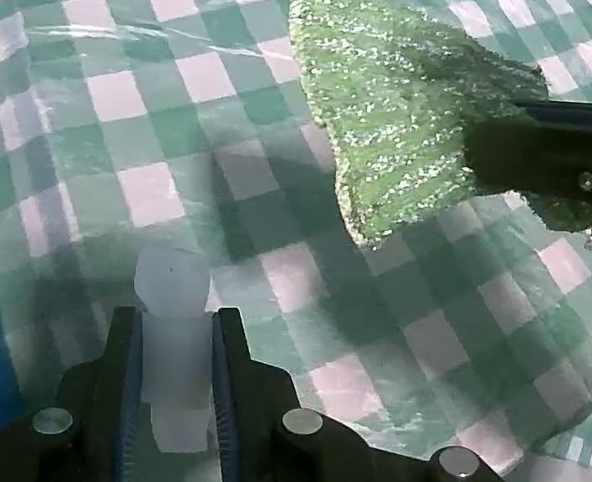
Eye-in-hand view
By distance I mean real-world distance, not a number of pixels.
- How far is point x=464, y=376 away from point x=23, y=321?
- 24.6 cm
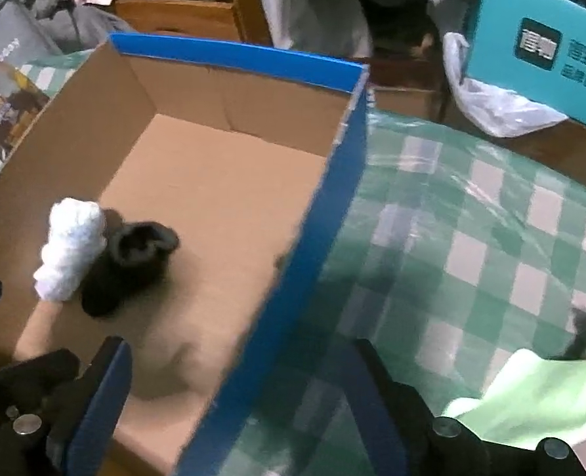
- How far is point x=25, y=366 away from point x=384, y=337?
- 21.6 cm
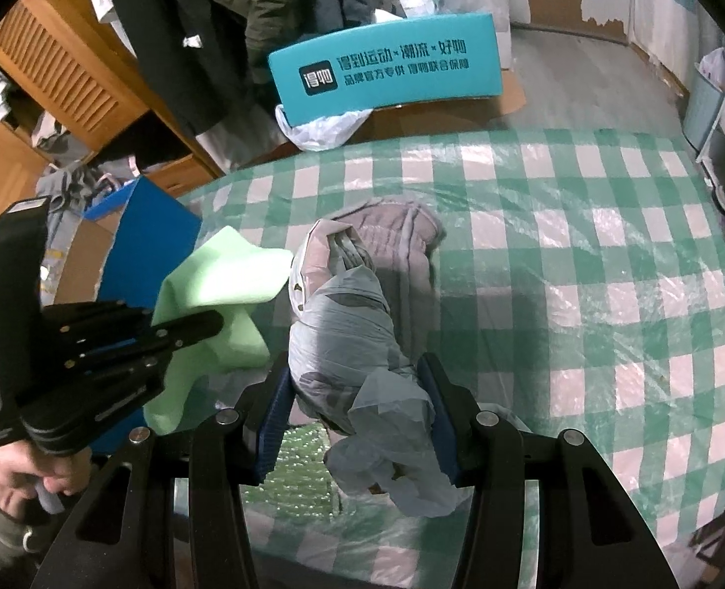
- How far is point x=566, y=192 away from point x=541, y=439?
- 24.6 cm
